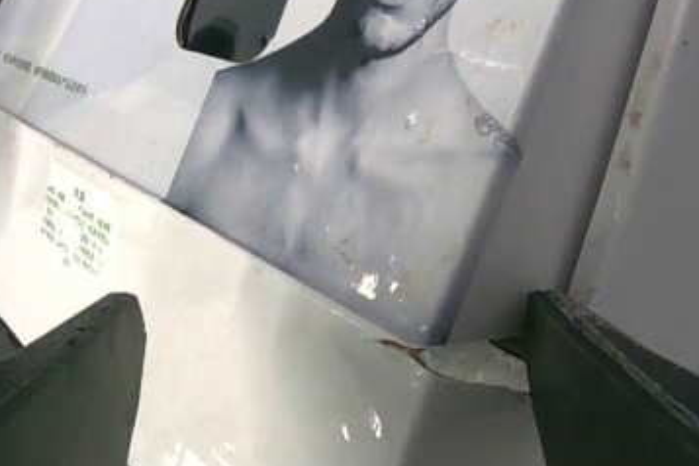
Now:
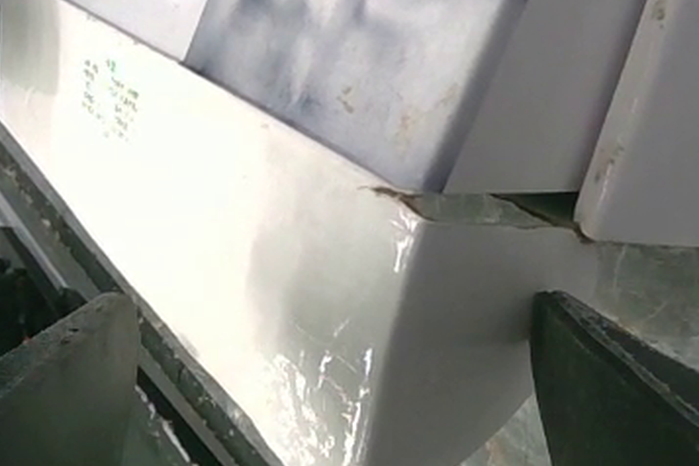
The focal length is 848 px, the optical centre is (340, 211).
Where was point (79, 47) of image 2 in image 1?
[41, 173]
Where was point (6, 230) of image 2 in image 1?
out of view
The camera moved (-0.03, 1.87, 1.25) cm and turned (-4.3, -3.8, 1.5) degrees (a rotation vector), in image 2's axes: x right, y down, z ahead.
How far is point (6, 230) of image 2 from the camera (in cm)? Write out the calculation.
Match in image 1: out of view, so can't triangulate
Depth ≈ 65.4 cm
